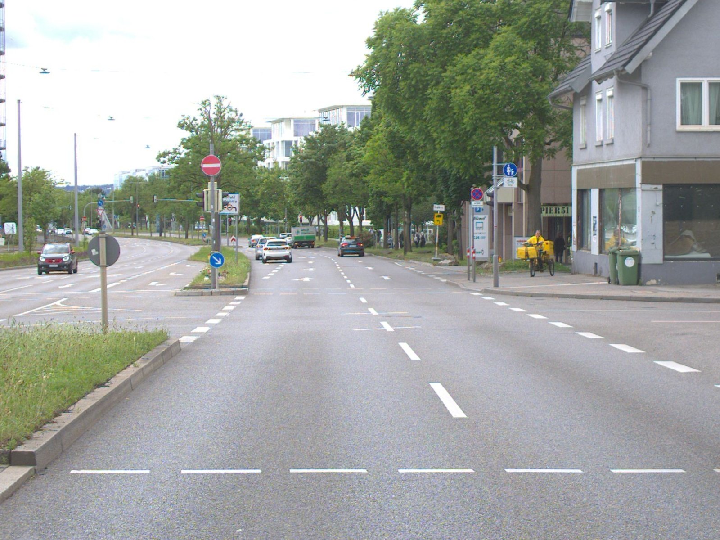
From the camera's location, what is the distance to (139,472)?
10.2 metres

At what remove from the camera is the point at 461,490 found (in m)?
9.38

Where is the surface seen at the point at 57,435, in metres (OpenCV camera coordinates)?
(-2.09, 1.14, 10.63)

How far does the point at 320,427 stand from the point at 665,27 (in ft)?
112

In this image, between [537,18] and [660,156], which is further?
[537,18]

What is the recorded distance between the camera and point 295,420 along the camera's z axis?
42.3 ft

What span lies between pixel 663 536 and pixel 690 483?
5.71 feet

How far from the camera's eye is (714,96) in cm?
4376

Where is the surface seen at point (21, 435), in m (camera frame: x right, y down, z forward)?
(-2.24, 1.09, 10.19)

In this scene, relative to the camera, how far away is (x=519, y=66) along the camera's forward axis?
5808 centimetres

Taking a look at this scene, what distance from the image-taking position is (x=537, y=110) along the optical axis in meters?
60.8

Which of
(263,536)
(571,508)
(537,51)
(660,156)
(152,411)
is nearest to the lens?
(263,536)

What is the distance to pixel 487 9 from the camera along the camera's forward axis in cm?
6039

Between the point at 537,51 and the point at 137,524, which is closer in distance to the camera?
the point at 137,524

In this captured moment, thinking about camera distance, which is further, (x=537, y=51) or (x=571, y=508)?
(x=537, y=51)

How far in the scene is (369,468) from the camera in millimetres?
10344

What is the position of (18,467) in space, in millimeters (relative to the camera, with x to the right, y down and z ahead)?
(-2170, 1245, 9772)

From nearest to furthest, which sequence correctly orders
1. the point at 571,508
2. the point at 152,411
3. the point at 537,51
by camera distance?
the point at 571,508
the point at 152,411
the point at 537,51

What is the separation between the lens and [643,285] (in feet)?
144

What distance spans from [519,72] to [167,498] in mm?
52757

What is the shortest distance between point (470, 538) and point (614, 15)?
43.2 metres

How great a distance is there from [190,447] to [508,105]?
48.1 meters

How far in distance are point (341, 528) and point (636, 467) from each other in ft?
9.82
